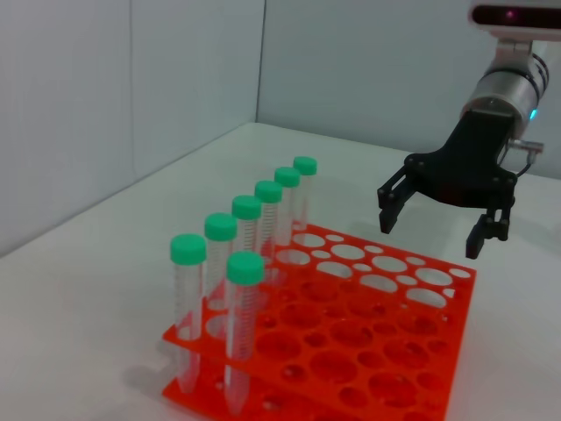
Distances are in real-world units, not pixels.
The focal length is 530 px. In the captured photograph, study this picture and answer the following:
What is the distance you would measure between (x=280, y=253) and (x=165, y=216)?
7.70 inches

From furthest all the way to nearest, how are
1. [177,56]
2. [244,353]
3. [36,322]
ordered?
1. [177,56]
2. [36,322]
3. [244,353]

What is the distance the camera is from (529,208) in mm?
733

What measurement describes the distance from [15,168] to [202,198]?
0.218 metres

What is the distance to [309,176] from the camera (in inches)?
18.05

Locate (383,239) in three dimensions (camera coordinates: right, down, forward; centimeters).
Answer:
(12.2, 3.0, 59.7)

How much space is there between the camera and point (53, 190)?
53.0 cm

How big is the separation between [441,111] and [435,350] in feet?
1.929

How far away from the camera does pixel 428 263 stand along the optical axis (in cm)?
45.4

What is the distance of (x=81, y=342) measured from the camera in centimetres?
39.0

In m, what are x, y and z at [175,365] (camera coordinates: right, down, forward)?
(-0.070, 0.108, 0.381)

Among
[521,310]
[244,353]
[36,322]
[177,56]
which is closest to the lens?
[244,353]

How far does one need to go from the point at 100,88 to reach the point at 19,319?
0.257 m

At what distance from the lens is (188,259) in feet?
0.975

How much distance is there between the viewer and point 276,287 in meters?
0.412

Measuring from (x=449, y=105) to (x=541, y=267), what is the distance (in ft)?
1.219

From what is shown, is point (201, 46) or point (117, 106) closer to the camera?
point (117, 106)

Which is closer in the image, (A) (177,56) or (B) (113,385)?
(B) (113,385)

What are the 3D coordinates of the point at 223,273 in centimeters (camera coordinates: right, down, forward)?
(-3.2, 3.9, 34.0)

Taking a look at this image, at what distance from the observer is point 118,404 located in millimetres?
343

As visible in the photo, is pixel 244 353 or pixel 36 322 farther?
pixel 36 322

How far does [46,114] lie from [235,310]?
12.03 inches

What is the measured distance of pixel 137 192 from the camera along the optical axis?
0.632m
